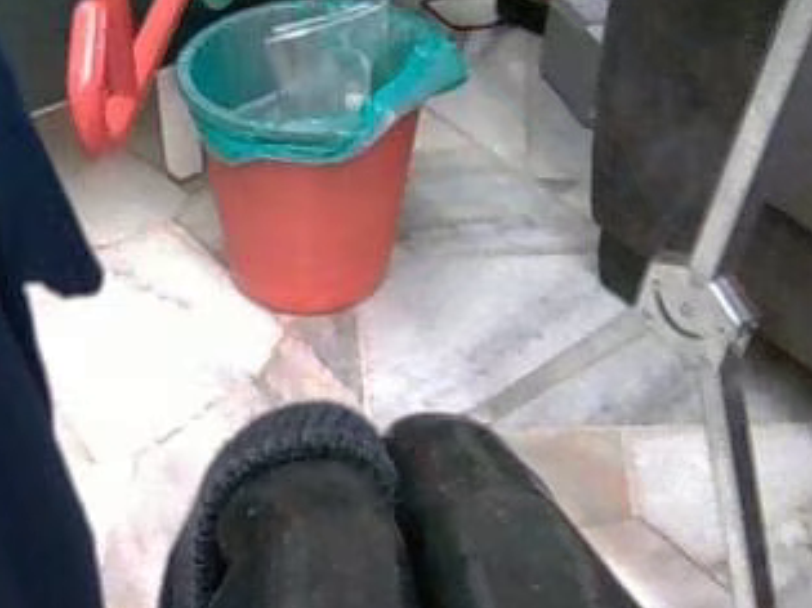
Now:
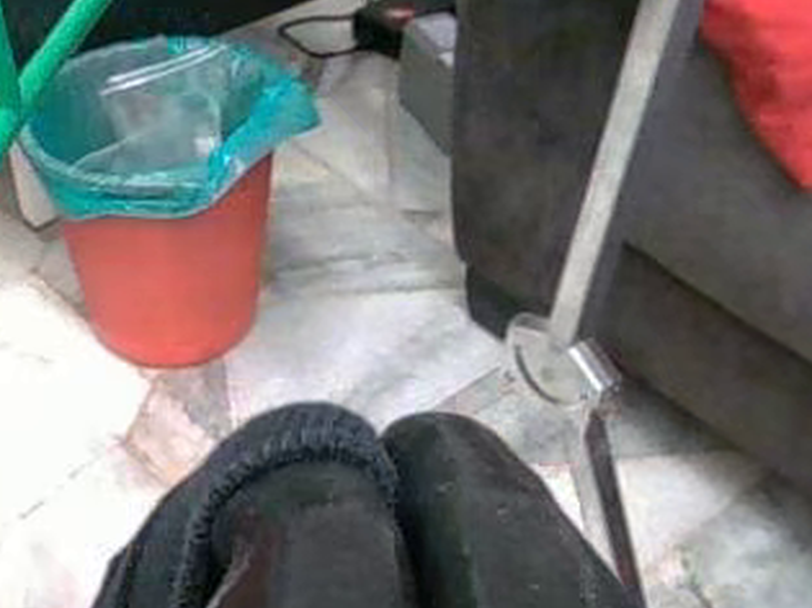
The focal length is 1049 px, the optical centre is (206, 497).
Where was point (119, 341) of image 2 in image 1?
[258, 286]
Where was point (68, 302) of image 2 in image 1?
[208, 250]
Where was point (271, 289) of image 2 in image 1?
[403, 247]
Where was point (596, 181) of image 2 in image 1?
[751, 116]
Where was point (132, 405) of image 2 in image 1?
[266, 348]
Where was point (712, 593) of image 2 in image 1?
out of view
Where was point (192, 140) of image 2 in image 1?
[342, 94]
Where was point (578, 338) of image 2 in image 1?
[720, 273]
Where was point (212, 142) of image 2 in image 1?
[361, 97]
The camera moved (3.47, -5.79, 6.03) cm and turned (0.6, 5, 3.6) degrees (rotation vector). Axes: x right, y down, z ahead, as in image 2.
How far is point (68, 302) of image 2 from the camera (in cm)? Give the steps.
Match in image 1: (208, 250)
Lens distortion: small
Without the rotation = (208, 250) rotated by (-0.6, -5, -3.6) degrees = (101, 264)
Parallax in y = 264 - 302 = -38 px
Pixels from centre = 264 - 497 = -233 px
Depth = (focal length * move down - pixels from centre * move ahead) / parallax = (1049 * (-5.79) - (-233) * 6.03) / (-38) = (-6073.71 - (-1404.99)) / (-38) = -4668.72 / (-38) = 122.9 cm
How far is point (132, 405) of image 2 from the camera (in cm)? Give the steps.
Match in image 1: (266, 348)
Lens distortion: small
Without the rotation = (266, 348) rotated by (-0.6, -5, -3.6) degrees = (165, 359)
Parallax in y = 359 - 405 = -46 px
Pixels from centre = 359 - 497 = -138 px
Depth = (focal length * move down - pixels from centre * move ahead) / parallax = (1049 * (-5.79) - (-138) * 6.03) / (-46) = (-6073.71 - (-832.14)) / (-46) = -5241.57 / (-46) = 113.9 cm
